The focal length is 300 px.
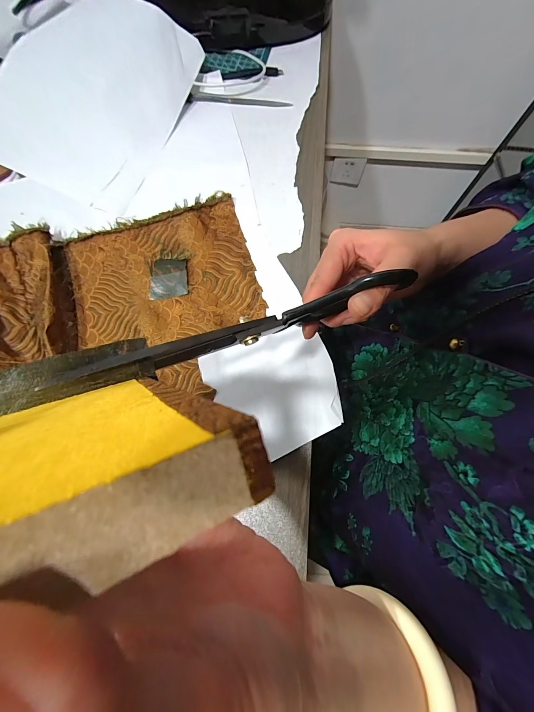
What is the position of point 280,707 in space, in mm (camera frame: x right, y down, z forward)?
(3, 85, 72)

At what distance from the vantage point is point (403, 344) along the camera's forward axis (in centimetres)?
30.7

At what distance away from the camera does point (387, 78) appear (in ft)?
2.611

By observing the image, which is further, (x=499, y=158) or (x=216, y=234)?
(x=499, y=158)

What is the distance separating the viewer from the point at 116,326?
13.27 inches

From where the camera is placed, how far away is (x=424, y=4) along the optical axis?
0.631m

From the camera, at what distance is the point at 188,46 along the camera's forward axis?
401mm

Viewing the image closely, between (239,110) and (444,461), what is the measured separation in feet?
1.652

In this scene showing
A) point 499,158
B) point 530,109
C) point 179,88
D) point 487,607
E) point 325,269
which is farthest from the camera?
point 499,158

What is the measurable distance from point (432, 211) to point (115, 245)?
1.059m

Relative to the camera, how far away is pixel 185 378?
0.319 m

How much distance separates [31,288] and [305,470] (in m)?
0.347

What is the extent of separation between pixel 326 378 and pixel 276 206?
8.91 inches

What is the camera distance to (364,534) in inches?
9.65

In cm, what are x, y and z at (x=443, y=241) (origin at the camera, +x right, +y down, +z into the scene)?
(14.6, -9.5, 24.9)

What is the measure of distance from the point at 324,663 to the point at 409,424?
0.612 feet

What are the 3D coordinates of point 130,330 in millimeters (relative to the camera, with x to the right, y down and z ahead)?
(-152, -28, 334)

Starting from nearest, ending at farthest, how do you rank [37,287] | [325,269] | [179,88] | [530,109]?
[325,269]
[37,287]
[179,88]
[530,109]

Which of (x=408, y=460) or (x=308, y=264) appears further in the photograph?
(x=308, y=264)

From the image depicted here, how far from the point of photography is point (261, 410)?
0.311 m

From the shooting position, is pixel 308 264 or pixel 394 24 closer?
pixel 308 264

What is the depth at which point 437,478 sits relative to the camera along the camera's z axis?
208mm

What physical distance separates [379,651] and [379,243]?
0.799 feet
